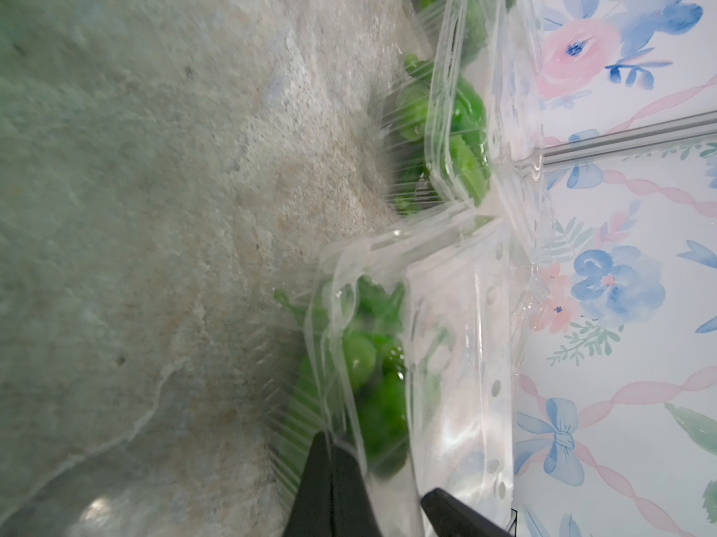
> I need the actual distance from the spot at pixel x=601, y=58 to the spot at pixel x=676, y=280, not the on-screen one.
38.6cm
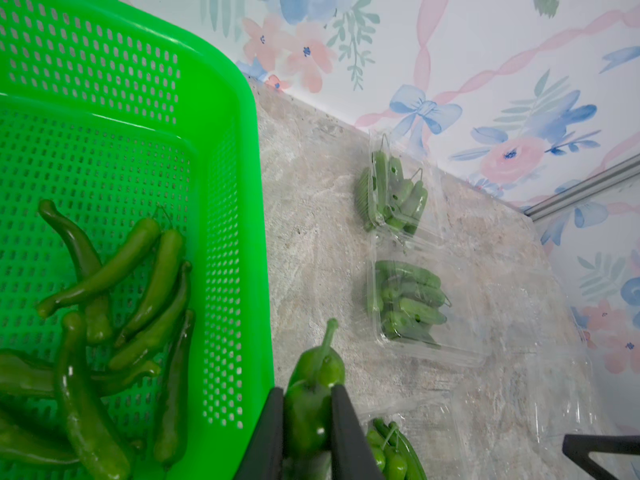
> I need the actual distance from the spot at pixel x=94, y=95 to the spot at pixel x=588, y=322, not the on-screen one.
97.9cm
